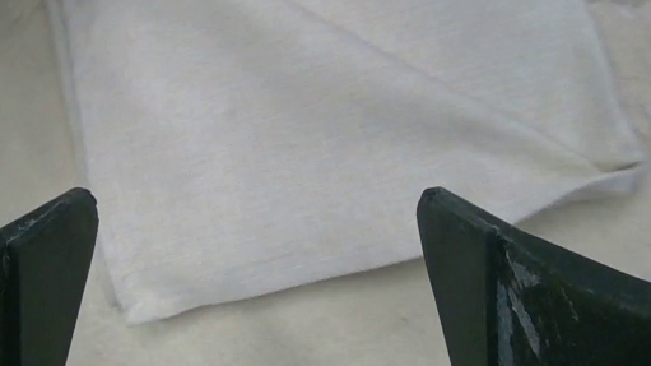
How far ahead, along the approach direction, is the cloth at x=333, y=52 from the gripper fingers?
0.122 m
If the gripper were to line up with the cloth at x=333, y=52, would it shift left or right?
right
